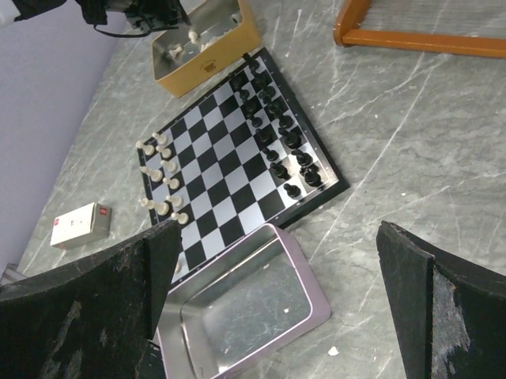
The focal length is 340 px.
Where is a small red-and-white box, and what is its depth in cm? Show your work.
Position in the image: (81, 228)
Endpoints: (75, 210), (86, 243)
Size in pixels = sqrt((86 - 75)**2 + (243 - 210)**2) = 35 px
Real size ~ 6.0 cm
Depth = focal length * real size / size in pixels = 340 * 6.0 / 35 = 58.3 cm
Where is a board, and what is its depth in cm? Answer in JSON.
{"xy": [232, 193], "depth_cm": 46.4}
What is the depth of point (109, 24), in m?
0.805
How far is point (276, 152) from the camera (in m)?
0.448
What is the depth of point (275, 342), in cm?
34.1
